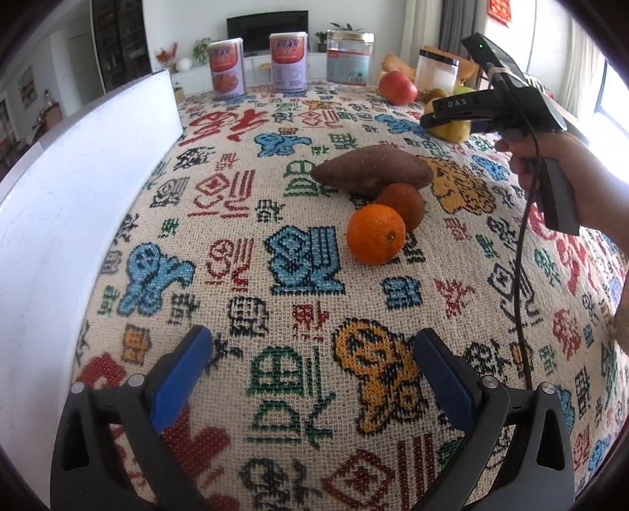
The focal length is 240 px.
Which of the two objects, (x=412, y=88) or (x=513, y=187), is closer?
(x=513, y=187)

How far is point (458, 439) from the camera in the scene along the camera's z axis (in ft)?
0.251

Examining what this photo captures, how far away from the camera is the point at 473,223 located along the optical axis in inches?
6.41

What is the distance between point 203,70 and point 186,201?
283.9 cm

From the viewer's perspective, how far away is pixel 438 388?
77 mm

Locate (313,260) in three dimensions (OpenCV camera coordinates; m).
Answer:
(0.001, 0.000, 0.141)

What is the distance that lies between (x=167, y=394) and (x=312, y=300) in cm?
8.3

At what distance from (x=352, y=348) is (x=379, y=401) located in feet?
0.096

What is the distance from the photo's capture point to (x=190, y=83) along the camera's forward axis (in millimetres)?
1930

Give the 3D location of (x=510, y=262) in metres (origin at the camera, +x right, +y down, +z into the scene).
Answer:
(0.153, 0.002, 0.139)

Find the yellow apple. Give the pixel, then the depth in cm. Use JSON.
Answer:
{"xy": [452, 129], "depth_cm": 23.1}

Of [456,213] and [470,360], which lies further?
[456,213]

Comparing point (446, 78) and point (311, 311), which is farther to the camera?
point (446, 78)

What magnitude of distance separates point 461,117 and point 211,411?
31.5 cm

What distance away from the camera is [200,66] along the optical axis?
1819 mm

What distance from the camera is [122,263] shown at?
0.137m

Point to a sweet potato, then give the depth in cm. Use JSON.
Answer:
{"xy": [371, 171], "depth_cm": 15.1}

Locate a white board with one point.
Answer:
(78,188)

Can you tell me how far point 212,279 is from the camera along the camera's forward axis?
0.432 feet

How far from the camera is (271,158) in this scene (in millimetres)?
210
